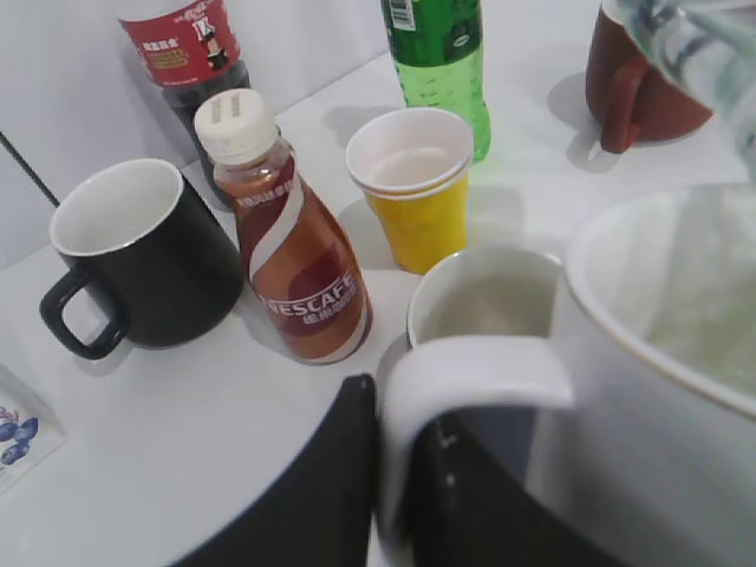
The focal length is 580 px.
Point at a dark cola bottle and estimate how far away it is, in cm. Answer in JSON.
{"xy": [183, 49], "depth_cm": 34.3}
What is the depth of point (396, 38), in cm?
35.2
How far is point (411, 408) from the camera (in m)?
0.092
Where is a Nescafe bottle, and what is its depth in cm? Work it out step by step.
Position in the image: (289, 236)
Endpoints: (240, 249), (321, 203)
Size in the image = √((321 − 240)² + (249 − 203)²) = 93 px
Actual size ≈ 4.5 cm
Depth = focal length × actual size / size in the image = 580 × 4.5 / 93 = 28.1 cm
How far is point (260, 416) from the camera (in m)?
0.326
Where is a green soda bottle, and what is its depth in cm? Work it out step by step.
Position in the image: (437, 53)
Endpoints: (399, 83), (483, 76)
Size in the image = √((483 − 399)² + (83 − 76)²) = 84 px
Actual size ≈ 5.4 cm
Depth = focal length × actual size / size in the image = 580 × 5.4 / 84 = 37.3 cm
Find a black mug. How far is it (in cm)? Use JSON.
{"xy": [131, 253], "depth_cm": 31.6}
